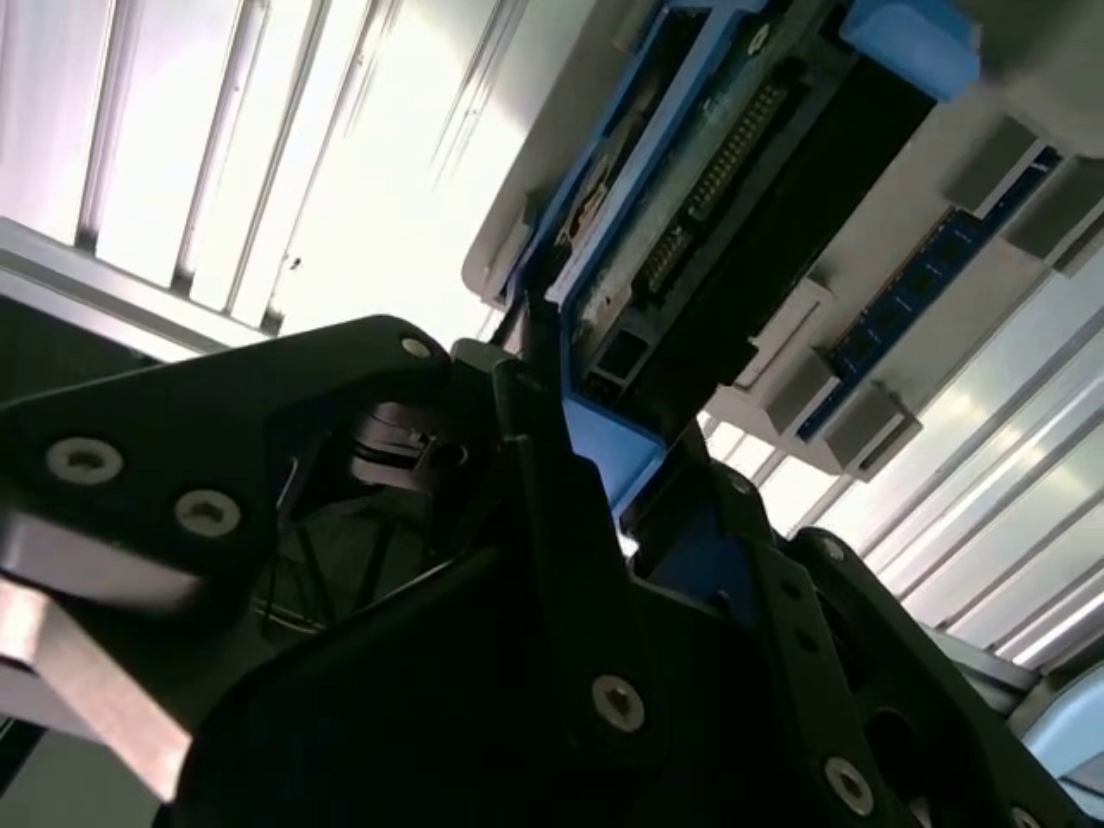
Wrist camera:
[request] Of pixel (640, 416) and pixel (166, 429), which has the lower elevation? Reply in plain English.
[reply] Pixel (640, 416) is lower.
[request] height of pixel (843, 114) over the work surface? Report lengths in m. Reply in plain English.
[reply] It's 0.178 meters up.
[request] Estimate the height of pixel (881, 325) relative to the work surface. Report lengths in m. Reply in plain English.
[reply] Its height is 0.023 meters.
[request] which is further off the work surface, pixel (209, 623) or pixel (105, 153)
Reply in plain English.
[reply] Pixel (209, 623) is higher.
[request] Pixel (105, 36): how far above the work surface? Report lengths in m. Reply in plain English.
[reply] Its height is 0.000 meters.
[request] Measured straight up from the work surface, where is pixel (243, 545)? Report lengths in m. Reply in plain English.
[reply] It's 0.228 meters up.
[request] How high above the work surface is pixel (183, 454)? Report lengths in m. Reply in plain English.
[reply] It's 0.219 meters up.
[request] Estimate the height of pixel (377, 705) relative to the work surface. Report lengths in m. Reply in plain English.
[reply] Its height is 0.237 meters.
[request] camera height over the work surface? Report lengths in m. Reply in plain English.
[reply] The camera is at 0.277 meters.
